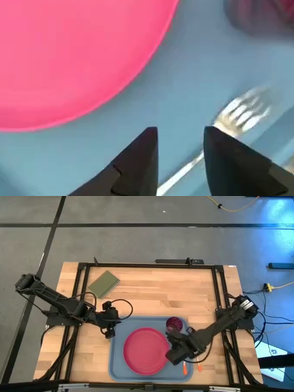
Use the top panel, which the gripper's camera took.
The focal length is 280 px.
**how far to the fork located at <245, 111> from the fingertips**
around 13.6 cm

